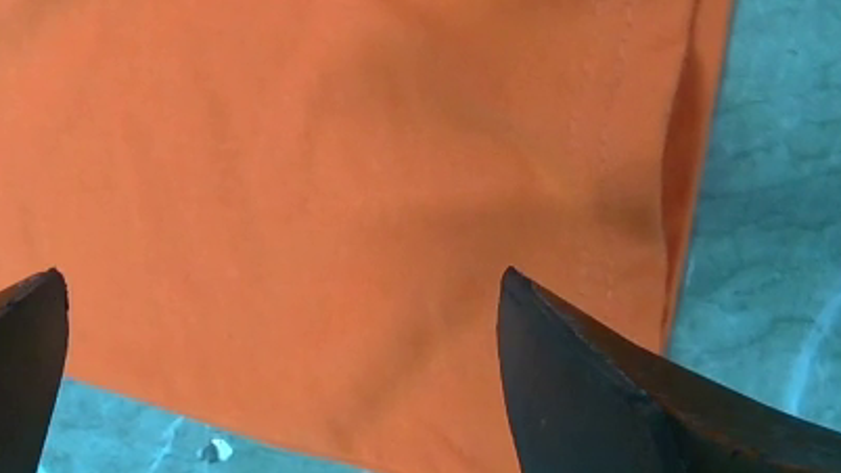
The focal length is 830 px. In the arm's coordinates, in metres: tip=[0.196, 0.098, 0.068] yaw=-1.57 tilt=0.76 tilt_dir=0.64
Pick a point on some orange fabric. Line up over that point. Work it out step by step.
Orange fabric: pixel (279, 17)
Where the gripper would land: (409, 207)
Error right in the image ~ -0.034 m
Error up in the image ~ 0.043 m
Image right, in the arm's axes = (cos(yaw), sin(yaw)) = (cos(-1.57), sin(-1.57)) = (0.001, -1.000)
Image up, in the arm's axes = (-sin(yaw), cos(yaw)) = (1.000, 0.001)
Move = error right * image right + error up * image up = -0.034 * (0.001, -1.000) + 0.043 * (1.000, 0.001) = (0.043, 0.034) m
New position = tip + move = (0.196, 0.098) + (0.043, 0.034) = (0.239, 0.132) m
Length of the move = sqrt(0.043**2 + 0.034**2) = 0.055 m
Lined up before moving (within 0.02 m)? 0.055 >= 0.02, so no
